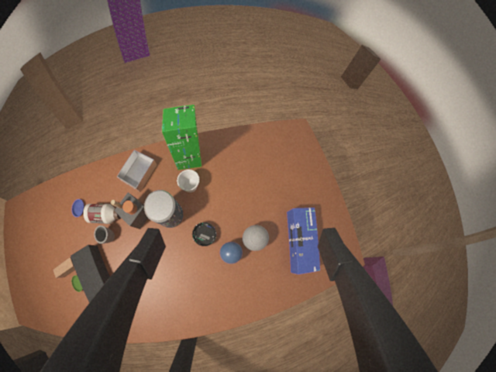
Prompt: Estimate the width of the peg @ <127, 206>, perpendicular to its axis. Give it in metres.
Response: about 0.028 m

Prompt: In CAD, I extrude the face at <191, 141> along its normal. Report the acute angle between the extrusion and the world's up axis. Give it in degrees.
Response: about 90°

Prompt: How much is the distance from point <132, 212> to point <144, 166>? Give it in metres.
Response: about 0.179 m

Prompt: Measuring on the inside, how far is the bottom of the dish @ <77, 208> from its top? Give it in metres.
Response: about 0.010 m

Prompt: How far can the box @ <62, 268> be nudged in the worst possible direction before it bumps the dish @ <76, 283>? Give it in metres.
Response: about 0.015 m

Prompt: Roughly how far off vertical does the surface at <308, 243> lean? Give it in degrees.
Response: about 90°

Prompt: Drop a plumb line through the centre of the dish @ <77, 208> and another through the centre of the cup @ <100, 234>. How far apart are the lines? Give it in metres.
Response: about 0.162 m

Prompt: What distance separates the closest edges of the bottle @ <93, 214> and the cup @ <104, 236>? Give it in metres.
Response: about 0.010 m

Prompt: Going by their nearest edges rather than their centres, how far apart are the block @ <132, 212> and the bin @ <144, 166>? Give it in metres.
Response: about 0.022 m

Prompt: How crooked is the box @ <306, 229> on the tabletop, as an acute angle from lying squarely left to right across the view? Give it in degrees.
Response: about 88°

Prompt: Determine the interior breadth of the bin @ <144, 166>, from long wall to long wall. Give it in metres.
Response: about 0.078 m

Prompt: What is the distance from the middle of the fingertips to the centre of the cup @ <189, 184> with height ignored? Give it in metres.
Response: about 0.192 m

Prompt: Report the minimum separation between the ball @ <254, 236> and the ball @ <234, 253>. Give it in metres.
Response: about 0.011 m

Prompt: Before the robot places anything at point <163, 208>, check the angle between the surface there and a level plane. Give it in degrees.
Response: about 0°

